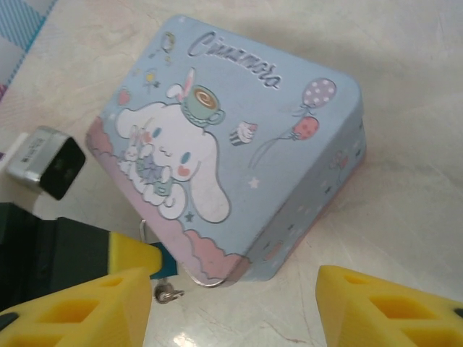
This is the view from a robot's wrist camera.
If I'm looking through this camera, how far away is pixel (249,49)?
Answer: 0.173 m
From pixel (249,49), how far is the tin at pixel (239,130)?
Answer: 0.055 m
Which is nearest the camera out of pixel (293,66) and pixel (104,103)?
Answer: pixel (293,66)
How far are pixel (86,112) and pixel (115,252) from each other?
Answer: 0.280 m
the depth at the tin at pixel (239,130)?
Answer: 0.158 m
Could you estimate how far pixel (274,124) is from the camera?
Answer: 0.148 m
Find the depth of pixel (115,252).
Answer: 0.172 m
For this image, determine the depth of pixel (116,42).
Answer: 0.406 m
